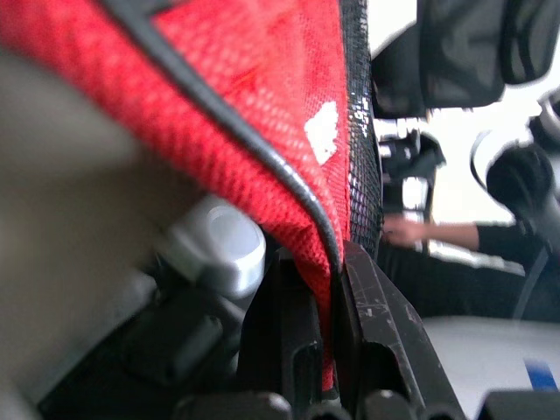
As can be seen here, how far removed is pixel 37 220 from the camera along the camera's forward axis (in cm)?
7.0

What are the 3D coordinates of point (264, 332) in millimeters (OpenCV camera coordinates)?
(-3, 22, 64)

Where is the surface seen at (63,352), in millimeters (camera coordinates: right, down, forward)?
(-51, 33, 81)

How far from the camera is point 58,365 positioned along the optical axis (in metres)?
0.081

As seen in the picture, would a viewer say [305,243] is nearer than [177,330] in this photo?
Yes

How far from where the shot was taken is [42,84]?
0.063m

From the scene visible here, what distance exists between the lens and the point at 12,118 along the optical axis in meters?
0.063

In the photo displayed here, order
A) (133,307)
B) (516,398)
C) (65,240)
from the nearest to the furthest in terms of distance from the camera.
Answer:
(516,398)
(65,240)
(133,307)

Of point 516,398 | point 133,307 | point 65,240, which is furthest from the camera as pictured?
point 133,307

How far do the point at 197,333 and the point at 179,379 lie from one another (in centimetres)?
1.3

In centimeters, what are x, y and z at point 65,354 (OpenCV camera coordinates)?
(-5.1, 3.4, 8.2)

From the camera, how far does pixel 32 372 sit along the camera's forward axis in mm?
75

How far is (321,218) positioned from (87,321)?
6.5cm

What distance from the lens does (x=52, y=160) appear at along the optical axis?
69mm

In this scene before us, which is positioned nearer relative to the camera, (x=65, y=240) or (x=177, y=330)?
(x=65, y=240)

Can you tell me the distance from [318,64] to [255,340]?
84 millimetres

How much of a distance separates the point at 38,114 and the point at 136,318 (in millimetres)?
61

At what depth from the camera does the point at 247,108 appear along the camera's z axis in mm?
58

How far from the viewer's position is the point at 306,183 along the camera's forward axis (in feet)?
0.199

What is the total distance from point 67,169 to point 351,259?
2.50 inches

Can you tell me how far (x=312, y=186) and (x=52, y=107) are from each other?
2.03 inches

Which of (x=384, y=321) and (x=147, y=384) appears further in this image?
(x=147, y=384)

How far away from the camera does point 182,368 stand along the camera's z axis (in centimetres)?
10.0
